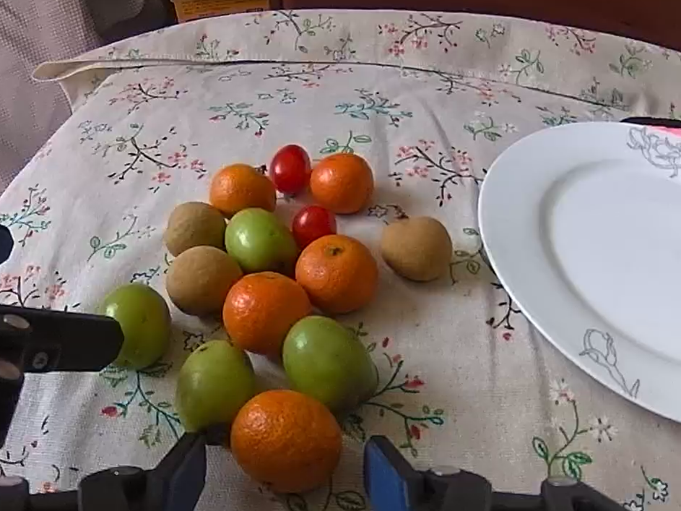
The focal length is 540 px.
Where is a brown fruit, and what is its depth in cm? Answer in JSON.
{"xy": [416, 246], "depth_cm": 20.2}
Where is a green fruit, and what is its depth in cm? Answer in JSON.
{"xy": [139, 308], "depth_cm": 19.3}
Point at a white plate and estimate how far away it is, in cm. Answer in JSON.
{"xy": [656, 262], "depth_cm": 20.5}
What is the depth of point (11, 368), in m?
0.103
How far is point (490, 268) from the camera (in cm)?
22.0
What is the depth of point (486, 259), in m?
0.221
